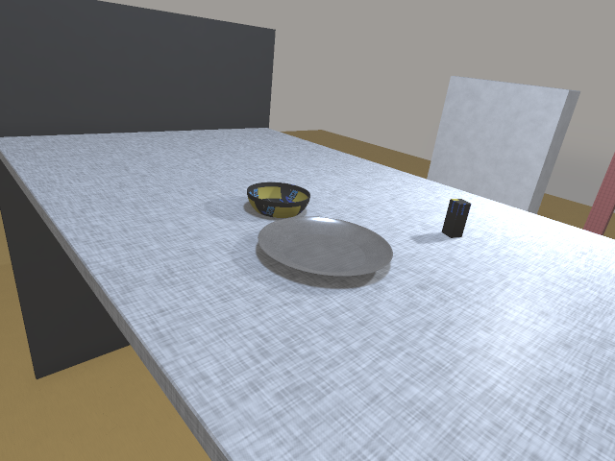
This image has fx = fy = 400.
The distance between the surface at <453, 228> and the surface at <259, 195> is 38.2 centimeters.
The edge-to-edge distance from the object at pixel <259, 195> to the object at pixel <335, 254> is 2.8 centimeters.
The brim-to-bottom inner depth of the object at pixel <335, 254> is 1.7 centimeters.
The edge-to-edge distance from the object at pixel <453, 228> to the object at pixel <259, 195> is 26.0 centimeters.
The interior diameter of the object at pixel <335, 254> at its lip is 20.8 centimeters.
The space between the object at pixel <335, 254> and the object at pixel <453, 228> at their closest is 16.2 centimeters.
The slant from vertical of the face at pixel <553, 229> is 90°.
